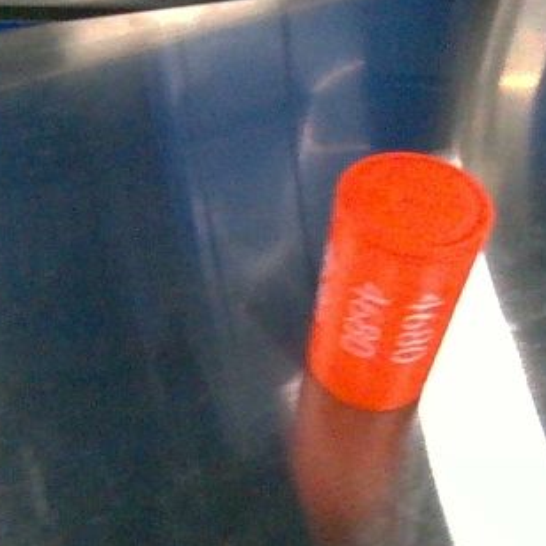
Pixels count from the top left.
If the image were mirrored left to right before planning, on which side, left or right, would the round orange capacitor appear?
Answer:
left
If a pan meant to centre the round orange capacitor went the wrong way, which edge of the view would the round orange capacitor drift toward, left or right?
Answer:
right
